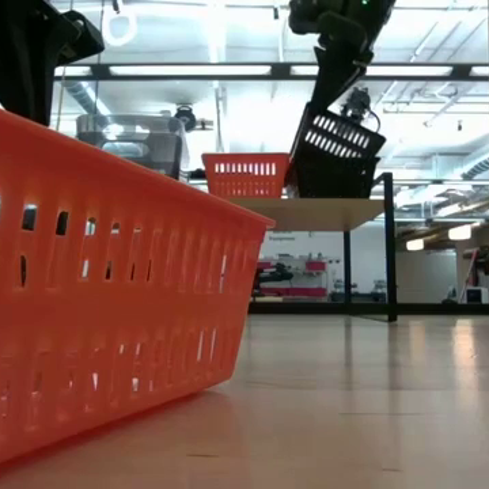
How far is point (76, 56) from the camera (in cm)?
36.1
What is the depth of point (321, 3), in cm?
51.8
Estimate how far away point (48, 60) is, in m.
0.29
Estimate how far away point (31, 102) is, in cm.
26.9
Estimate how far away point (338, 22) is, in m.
0.46
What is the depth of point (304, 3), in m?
0.52
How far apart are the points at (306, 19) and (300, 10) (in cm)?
1.6
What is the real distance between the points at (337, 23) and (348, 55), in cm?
5.6
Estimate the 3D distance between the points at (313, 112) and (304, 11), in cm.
11.5
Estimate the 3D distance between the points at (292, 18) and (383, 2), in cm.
10.5
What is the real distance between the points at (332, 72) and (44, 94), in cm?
36.9
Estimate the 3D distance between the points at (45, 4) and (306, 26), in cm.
35.7
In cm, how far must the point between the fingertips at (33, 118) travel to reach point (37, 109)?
1.1
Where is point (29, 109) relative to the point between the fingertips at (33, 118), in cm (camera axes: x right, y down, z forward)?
0.3, -0.2, -1.2
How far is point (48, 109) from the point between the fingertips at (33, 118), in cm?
1.4
